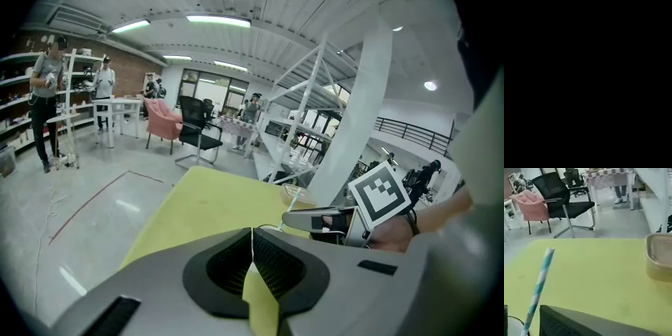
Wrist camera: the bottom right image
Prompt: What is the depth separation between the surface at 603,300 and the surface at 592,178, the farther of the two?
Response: 1.93 m

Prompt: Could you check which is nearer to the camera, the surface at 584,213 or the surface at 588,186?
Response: The surface at 588,186

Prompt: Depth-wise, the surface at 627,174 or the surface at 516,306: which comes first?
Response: The surface at 516,306

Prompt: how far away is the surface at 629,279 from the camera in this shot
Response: 0.28 m

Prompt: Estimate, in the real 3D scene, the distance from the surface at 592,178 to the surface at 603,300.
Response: 2.39 m

